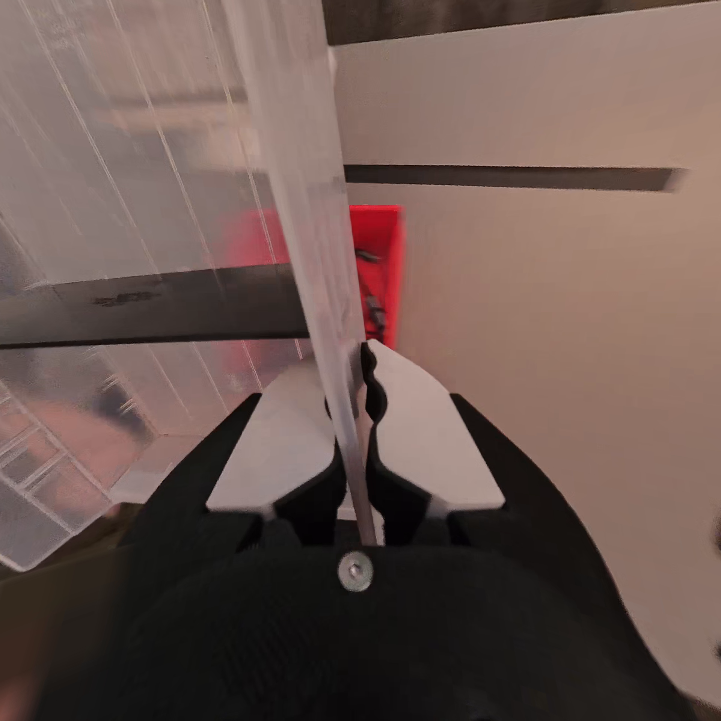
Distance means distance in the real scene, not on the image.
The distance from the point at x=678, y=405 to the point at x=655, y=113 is 0.316 m.
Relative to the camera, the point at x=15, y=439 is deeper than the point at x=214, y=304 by 0.038 m.
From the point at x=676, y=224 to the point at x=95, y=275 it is 0.520 m.
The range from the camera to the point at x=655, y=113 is 0.322 m.
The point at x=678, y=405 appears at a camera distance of 0.338 m.
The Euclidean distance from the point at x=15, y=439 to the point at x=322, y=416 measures 0.191 m.
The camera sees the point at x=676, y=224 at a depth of 0.325 m.
